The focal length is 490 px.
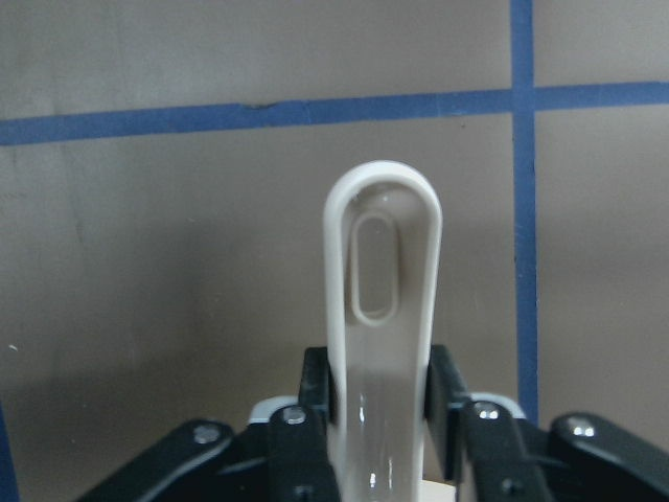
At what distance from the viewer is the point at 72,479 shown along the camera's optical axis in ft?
0.706

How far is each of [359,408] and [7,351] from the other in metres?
0.152

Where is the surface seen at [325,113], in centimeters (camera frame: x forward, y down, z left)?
(20.1, -5.6, 0.7)

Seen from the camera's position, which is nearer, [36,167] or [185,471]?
[185,471]

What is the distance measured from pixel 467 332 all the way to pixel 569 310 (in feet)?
0.159

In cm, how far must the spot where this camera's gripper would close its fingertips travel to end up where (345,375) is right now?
1.1

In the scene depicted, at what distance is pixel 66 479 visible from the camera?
215 mm

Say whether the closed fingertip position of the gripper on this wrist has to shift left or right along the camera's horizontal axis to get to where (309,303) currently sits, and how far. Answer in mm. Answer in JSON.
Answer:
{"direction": "left", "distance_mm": 26}

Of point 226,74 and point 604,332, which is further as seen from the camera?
point 604,332

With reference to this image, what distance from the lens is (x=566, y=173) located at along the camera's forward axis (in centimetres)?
21.4

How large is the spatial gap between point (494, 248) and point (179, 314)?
0.460 ft

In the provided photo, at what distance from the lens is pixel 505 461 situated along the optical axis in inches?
3.31

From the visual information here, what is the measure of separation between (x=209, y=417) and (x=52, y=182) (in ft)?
0.388

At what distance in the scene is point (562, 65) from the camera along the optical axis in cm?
20.7

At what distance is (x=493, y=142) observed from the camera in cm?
21.0

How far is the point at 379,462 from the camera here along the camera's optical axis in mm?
166

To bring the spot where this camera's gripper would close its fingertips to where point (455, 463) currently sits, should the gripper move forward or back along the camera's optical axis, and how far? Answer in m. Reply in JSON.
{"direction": "back", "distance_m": 0.041}

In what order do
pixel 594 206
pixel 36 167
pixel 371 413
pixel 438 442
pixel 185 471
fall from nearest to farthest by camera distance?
1. pixel 185 471
2. pixel 438 442
3. pixel 371 413
4. pixel 36 167
5. pixel 594 206

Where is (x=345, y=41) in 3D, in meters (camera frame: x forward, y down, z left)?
(0.198, -0.084, -0.001)

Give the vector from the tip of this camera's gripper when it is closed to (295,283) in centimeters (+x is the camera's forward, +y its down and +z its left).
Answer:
(5.2, -2.4, 3.2)

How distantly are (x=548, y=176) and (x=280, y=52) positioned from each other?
125 mm

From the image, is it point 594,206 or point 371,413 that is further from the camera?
point 594,206

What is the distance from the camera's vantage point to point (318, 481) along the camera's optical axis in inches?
3.10

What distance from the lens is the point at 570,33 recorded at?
0.675 feet

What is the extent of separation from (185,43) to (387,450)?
0.170m

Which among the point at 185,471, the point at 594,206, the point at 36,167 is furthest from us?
the point at 594,206

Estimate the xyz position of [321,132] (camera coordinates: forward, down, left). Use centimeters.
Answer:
(20.2, -4.9, 0.9)
